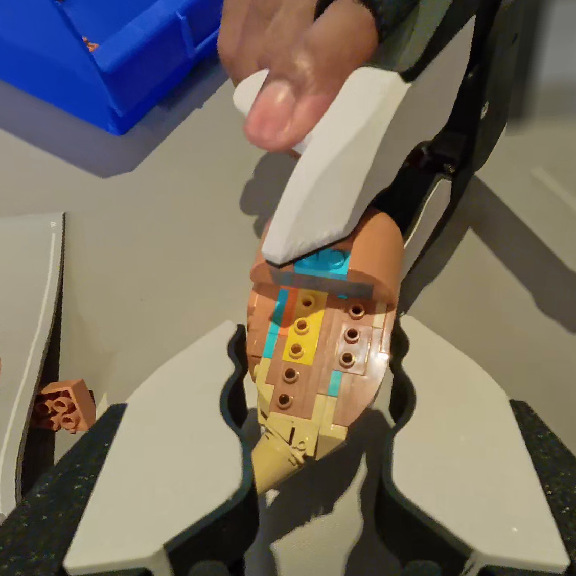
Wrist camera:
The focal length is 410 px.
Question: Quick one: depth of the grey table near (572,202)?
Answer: Around 10.1 inches.

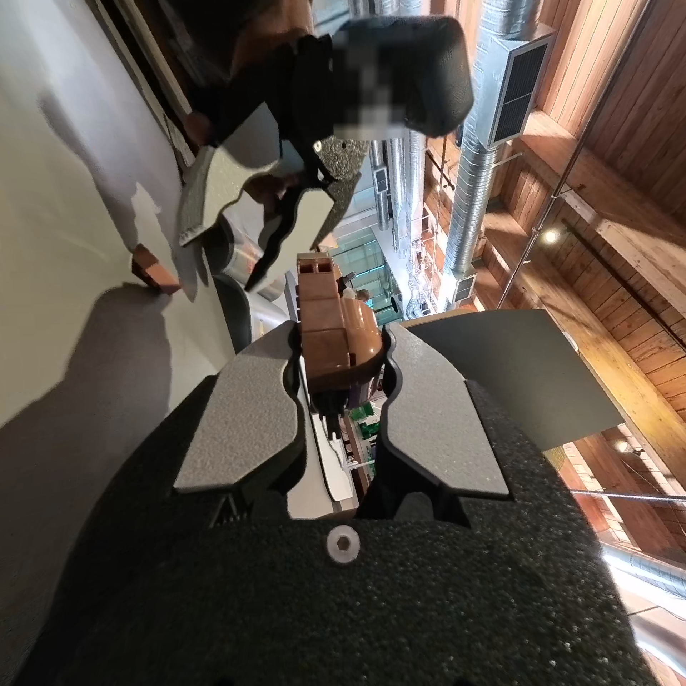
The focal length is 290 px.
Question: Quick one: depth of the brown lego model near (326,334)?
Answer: Around 4.2 inches.

